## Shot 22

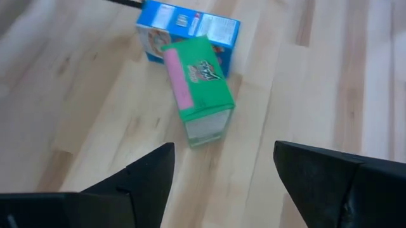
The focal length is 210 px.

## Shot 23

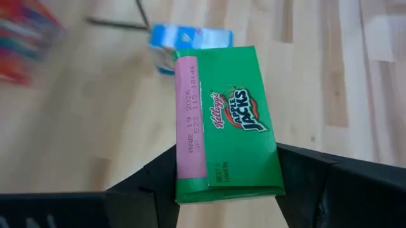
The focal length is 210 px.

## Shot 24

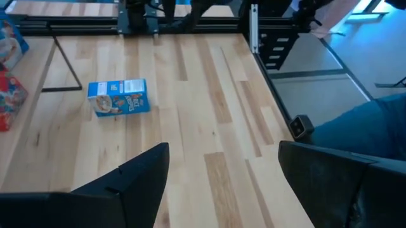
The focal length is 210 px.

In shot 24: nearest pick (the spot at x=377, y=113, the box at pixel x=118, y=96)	box at pixel x=118, y=96
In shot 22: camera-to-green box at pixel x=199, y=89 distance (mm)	162
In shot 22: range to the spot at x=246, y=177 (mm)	259
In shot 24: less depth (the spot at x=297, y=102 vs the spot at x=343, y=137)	spot at x=343, y=137
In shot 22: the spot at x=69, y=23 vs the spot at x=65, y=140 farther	spot at x=69, y=23
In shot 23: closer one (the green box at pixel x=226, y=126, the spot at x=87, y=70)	green box at pixel x=226, y=126
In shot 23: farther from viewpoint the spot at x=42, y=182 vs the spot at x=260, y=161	spot at x=42, y=182
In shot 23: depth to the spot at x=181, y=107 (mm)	90
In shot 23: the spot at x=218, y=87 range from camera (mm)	96
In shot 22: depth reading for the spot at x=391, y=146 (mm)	279
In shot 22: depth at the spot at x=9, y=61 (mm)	301
